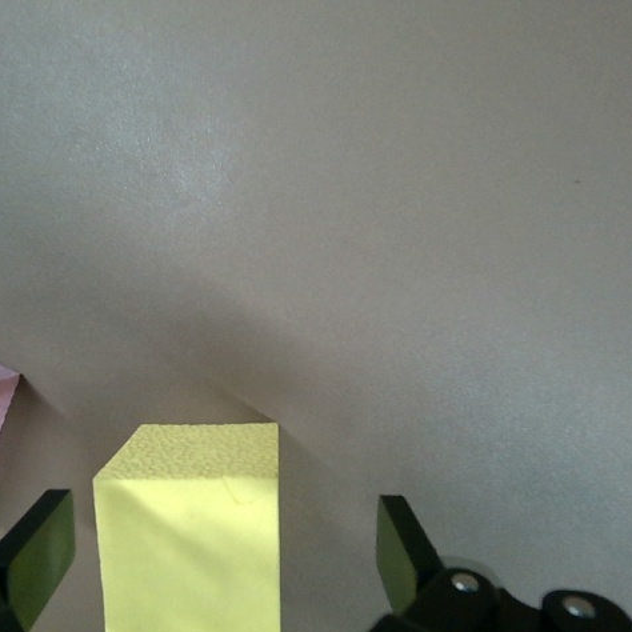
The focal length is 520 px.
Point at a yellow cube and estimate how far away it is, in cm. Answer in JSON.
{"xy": [188, 492], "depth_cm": 16.6}
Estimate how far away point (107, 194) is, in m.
0.22
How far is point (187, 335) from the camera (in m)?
0.22
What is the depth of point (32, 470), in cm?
23.1
